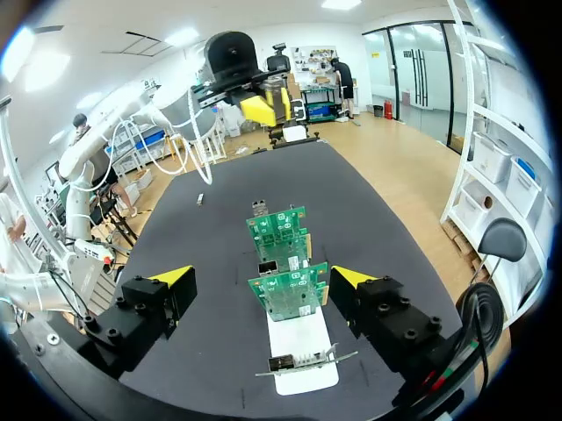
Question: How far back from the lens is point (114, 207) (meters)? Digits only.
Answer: 1.256

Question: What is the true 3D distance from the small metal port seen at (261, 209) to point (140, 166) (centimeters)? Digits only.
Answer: 481.6

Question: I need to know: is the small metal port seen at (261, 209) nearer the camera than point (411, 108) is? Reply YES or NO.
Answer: YES

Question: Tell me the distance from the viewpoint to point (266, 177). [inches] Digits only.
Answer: 22.3

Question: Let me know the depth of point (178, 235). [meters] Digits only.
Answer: 0.437

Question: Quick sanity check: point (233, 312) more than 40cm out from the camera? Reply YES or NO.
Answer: NO

